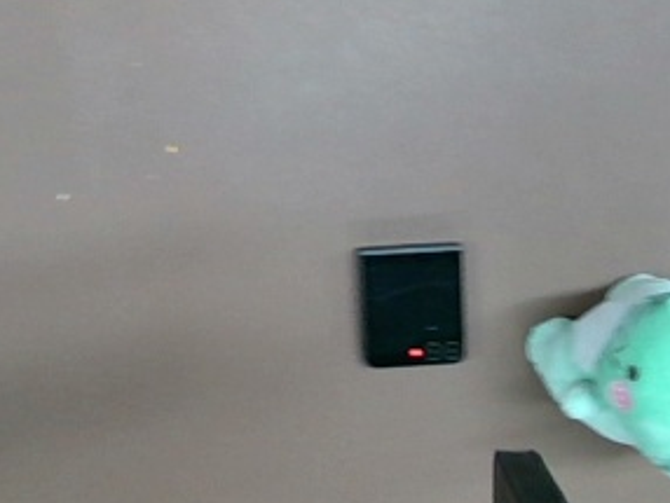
**Question:** Is the breadth of the phone smaller than 40 mm? Answer yes or no.
**Answer:** no

